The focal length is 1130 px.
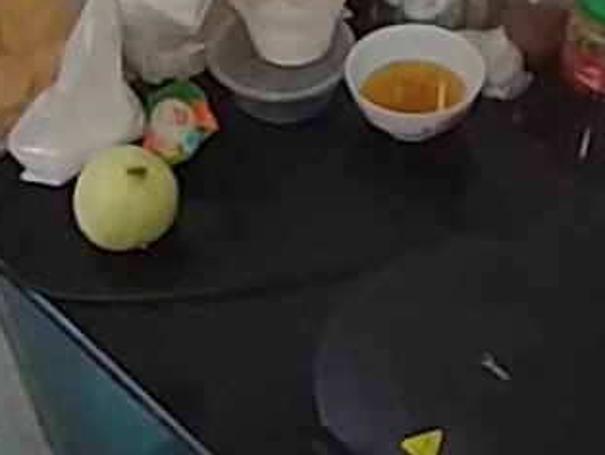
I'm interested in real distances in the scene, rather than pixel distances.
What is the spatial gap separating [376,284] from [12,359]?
2.499 ft

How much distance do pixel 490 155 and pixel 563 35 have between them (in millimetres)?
142

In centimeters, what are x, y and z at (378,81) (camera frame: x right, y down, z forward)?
(7.4, -14.1, 109.5)

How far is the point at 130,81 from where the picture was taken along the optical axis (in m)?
1.135

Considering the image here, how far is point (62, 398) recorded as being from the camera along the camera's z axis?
62.13 inches

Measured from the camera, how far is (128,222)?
38.80 inches

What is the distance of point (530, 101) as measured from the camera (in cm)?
115.7

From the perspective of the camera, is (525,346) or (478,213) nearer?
(525,346)

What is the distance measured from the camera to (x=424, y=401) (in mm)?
815

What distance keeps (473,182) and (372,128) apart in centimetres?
12.4

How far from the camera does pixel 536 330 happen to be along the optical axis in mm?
842

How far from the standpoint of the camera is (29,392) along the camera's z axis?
1.531m

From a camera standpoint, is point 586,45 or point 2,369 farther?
point 2,369

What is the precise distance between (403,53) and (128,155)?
293 mm

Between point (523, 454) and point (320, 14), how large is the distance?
1.596ft

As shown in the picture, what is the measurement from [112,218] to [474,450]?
37.9 cm

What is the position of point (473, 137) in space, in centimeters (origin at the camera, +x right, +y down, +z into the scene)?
(17.6, -9.3, 116.5)

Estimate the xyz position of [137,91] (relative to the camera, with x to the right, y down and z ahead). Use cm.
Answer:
(-16.5, -13.6, 113.7)

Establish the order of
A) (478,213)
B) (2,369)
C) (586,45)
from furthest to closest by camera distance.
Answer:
(2,369) > (478,213) > (586,45)

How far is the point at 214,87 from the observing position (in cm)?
117.3

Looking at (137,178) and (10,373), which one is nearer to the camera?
(137,178)

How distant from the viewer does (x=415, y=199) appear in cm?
117.2

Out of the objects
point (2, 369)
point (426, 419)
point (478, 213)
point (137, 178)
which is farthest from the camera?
point (2, 369)
